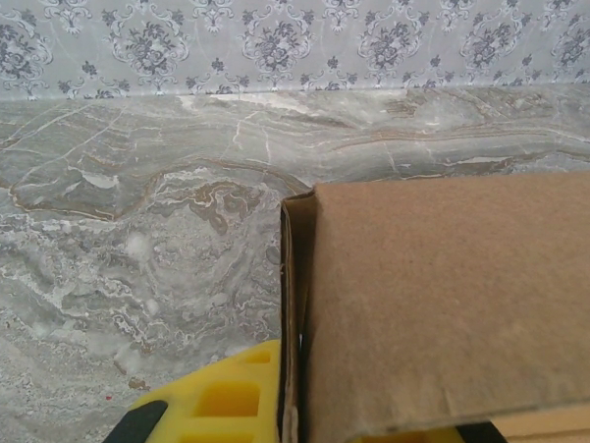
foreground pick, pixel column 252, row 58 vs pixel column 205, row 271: pixel column 205, row 271
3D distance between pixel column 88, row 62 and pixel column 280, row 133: 18 cm
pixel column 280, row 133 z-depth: 34 cm
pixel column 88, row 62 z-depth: 34 cm
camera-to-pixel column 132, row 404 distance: 20 cm
